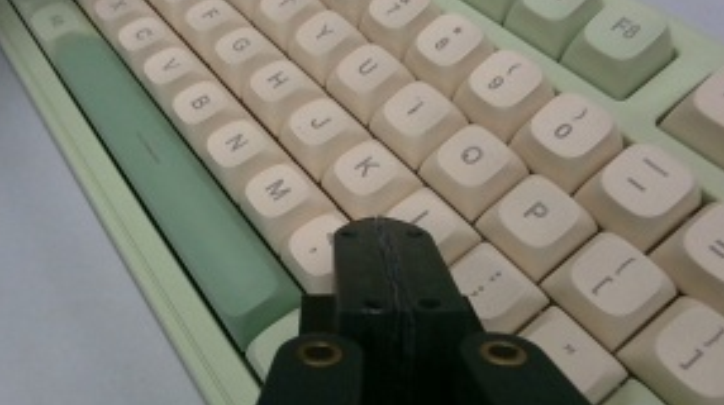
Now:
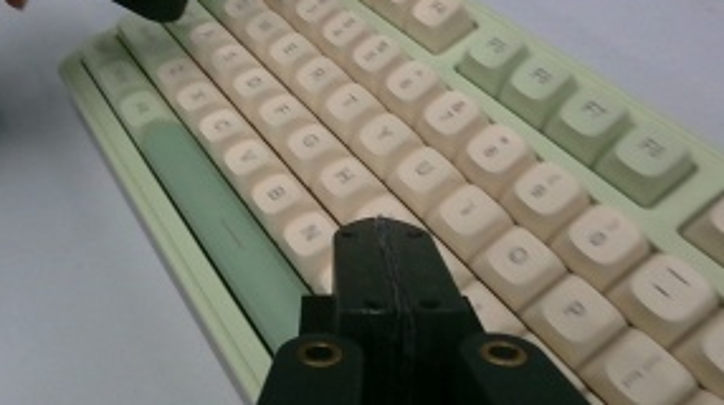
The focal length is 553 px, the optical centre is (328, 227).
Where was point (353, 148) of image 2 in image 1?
[289, 51]
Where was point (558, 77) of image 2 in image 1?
out of view
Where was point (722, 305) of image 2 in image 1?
[706, 200]
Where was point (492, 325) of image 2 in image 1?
[442, 235]
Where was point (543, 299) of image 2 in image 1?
[500, 203]
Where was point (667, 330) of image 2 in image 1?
[643, 228]
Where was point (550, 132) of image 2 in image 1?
[511, 23]
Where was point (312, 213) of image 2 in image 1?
[239, 122]
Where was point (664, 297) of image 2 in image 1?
[640, 192]
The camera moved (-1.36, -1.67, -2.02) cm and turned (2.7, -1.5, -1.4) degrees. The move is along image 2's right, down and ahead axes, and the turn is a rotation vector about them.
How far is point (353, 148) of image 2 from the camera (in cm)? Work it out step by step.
In image 1: (289, 51)
Lens distortion: small
With the camera's turn undone = (289, 51) rotated by (-2.7, 1.5, 1.4) degrees = (308, 79)
Shift in y = 79 - 148 = -69 px
Pixels from centre = 79 - 227 = -148 px
Depth = (focal length × move down - pixels from centre × move ahead) / shift = (553 × (-1.67) - (-148) × (-2.02)) / (-69) = (-923.51 - 298.96) / (-69) = -1222.47 / (-69) = 17.7 cm
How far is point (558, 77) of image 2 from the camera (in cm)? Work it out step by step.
In image 1: out of view, so can't triangulate
Depth by eye ≈ 16.2 cm
